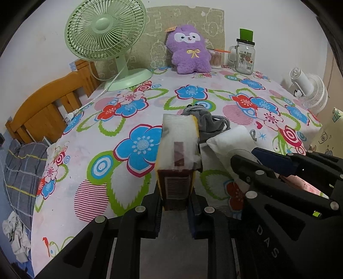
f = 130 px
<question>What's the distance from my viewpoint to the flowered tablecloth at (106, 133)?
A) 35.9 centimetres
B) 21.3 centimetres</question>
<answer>B</answer>
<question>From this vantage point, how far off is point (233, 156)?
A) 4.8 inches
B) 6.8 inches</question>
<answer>A</answer>
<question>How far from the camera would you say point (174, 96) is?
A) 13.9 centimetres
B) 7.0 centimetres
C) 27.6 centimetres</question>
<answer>C</answer>
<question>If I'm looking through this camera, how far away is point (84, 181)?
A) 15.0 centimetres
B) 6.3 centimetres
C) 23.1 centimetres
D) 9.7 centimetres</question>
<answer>A</answer>
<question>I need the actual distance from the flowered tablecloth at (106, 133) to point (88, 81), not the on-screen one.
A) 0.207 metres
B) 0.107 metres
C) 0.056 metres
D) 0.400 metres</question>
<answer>D</answer>
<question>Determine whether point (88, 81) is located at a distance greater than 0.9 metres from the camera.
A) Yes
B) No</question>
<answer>B</answer>
